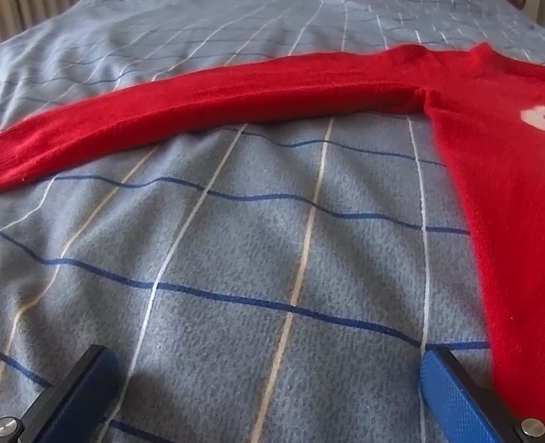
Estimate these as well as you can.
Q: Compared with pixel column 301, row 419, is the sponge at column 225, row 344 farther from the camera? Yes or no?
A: Not in view
